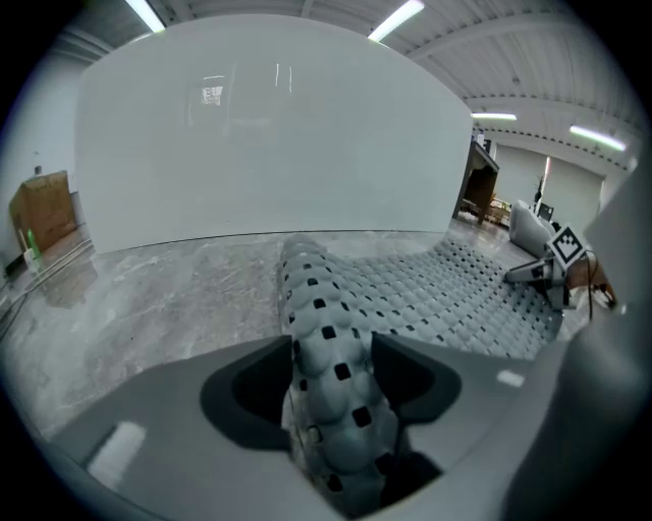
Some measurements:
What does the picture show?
A gripper's two dark jaws hold the edge of a bumpy grey mat spread on a shiny floor, with a large white panel behind it.

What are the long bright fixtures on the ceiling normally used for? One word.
Lighting

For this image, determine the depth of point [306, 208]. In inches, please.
I'd estimate 14.6 inches.

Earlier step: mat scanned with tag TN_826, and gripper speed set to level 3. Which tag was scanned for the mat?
Tag TN_826

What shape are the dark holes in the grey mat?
They are roughly square.

